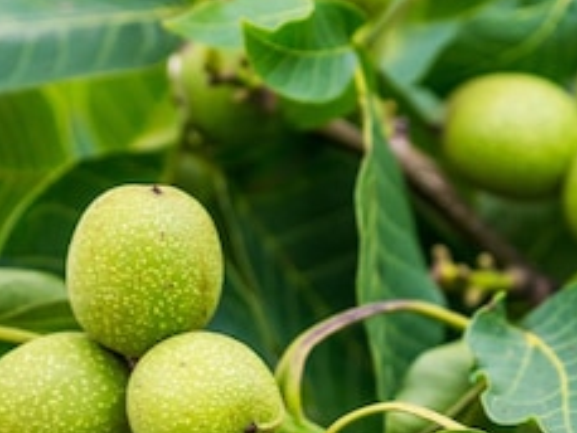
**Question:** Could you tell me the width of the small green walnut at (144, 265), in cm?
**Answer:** I'd put it at 3.9 centimetres.

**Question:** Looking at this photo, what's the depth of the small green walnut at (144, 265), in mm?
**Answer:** I'd estimate 720 millimetres.

